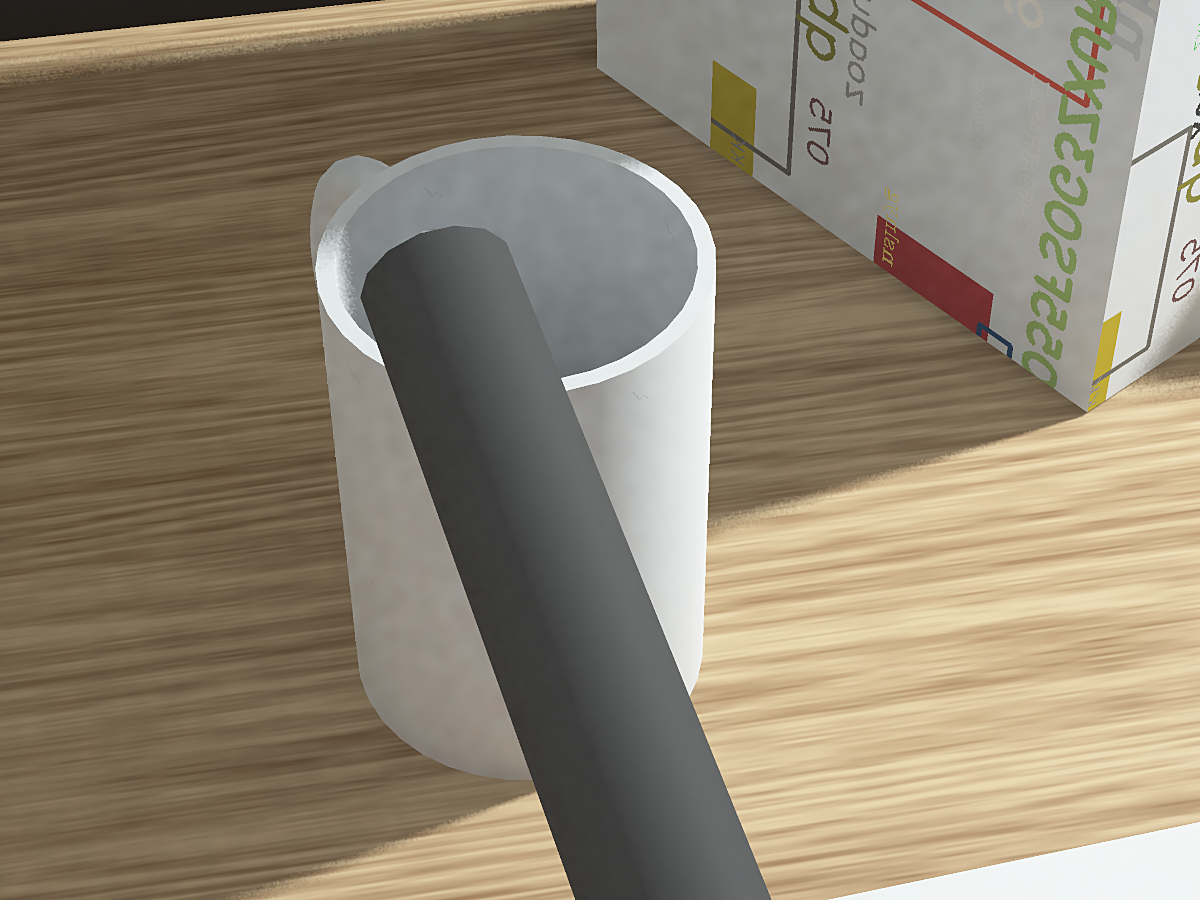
**Next: the surface at (x=793, y=290) or the surface at (x=478, y=774), which is closer to the camera? Answer in a sentence.**
The surface at (x=478, y=774) is in front.

**How far does the camera sit from the surface at (x=547, y=295)? Tell me briefly.**
Estimated at 46.6cm.

**How far does the surface at (x=1075, y=99) lie from the point of view of this shot? Tell me briefly.**
Close to 49.0cm.

**The surface at (x=542, y=568) is how far from the camera? Answer in a sentence.**
It's 31.5cm away.

**The surface at (x=1075, y=36) — depth? Answer in a sentence.**
That's 48.2cm.

**If I'm looking through this camera, how far away is the surface at (x=600, y=438)? Answer in a sentence.**
The depth is 40.8cm.

